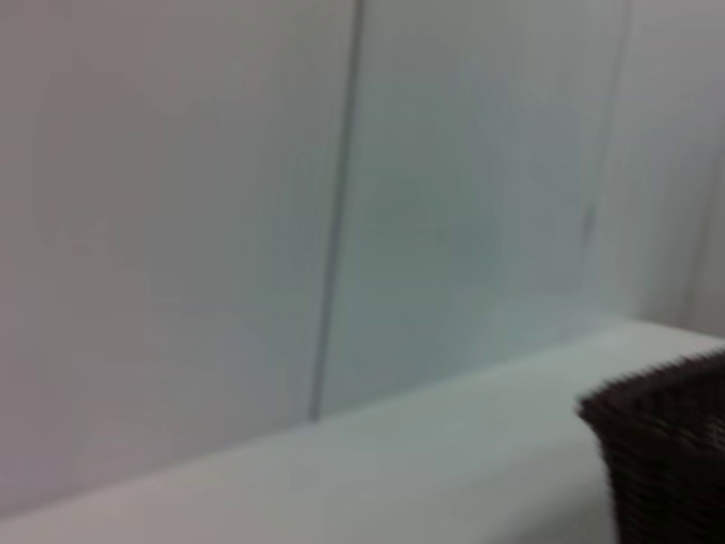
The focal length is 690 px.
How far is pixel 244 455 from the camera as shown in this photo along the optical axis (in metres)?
0.385

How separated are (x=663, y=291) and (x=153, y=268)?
602mm

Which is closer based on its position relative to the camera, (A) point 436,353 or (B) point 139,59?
(B) point 139,59

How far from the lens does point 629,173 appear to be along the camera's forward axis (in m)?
0.640

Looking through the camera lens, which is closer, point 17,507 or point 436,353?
point 17,507

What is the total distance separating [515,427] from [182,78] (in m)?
0.298

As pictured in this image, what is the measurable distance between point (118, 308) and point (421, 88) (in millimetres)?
230

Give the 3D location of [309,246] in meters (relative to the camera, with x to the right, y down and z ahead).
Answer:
(-0.026, -0.016, 0.396)

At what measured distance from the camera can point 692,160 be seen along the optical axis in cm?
72.5

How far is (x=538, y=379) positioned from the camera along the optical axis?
1.803 feet

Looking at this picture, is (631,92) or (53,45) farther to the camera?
(631,92)

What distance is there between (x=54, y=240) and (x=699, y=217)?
2.294ft

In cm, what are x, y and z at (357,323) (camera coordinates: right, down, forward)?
(0.2, 3.1, 43.7)

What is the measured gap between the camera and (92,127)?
0.304 meters

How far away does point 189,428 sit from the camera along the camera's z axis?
36.8 cm

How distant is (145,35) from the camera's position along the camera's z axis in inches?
12.21

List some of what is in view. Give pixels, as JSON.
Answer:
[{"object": "black basket", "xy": [668, 455]}]

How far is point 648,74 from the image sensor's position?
62.8cm
